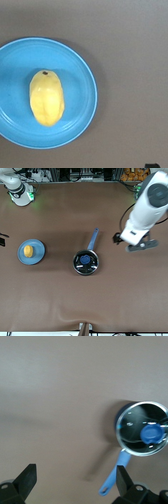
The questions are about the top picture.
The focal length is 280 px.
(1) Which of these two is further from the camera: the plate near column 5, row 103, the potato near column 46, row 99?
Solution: The plate.
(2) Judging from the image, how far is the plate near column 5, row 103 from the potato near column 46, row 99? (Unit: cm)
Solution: 10.8 cm.
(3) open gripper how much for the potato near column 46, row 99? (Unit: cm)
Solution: 5.1 cm.
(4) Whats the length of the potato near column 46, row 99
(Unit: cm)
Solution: 8.6 cm.
